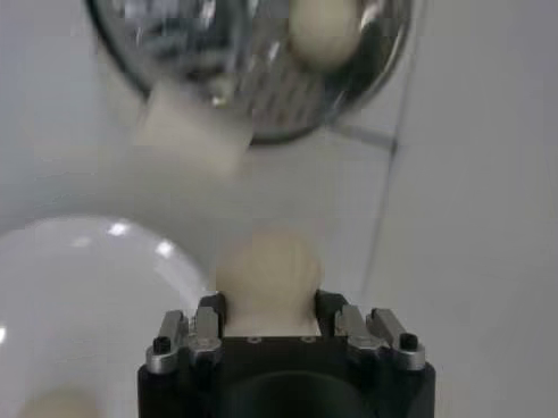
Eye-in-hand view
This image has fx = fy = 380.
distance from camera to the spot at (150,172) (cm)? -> 46.4
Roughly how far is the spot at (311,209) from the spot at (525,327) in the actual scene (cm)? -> 33.8
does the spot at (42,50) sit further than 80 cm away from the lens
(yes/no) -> no
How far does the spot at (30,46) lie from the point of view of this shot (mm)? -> 414
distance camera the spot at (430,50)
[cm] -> 64.6
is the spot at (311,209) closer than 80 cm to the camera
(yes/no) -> yes
